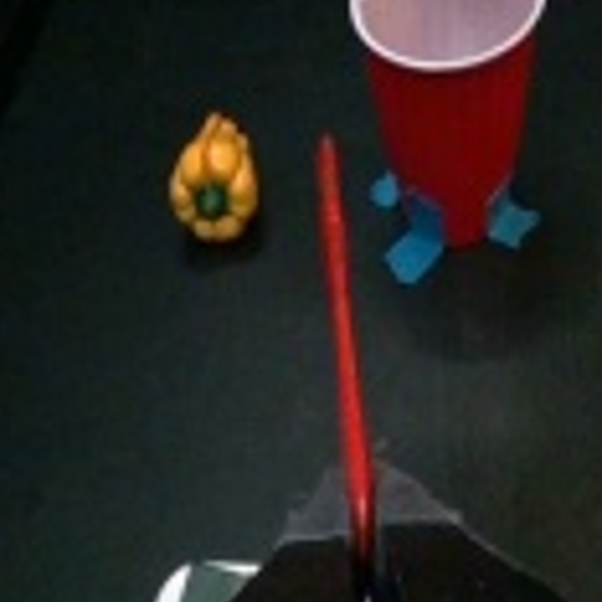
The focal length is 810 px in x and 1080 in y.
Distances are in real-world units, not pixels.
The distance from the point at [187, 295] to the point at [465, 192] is 18.5 centimetres.
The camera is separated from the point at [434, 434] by 44.5 centimetres.
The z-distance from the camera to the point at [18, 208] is 61.0 centimetres.
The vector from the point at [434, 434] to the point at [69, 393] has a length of 22.9 centimetres.
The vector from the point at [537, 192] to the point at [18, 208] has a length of 37.2 centimetres.
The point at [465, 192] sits 48.2 centimetres from the camera.
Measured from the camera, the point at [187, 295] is 53.3 centimetres away.
